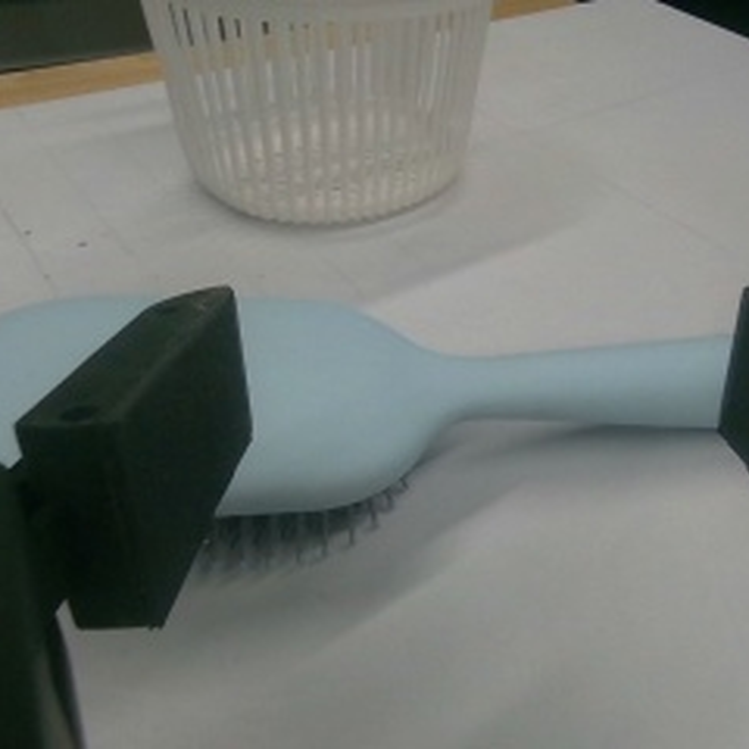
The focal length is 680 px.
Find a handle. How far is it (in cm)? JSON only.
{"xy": [644, 382], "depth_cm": 19.5}
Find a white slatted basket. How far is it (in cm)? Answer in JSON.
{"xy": [323, 85], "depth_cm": 23.8}
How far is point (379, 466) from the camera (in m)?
0.16
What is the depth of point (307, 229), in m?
0.28
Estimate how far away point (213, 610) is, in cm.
16.3
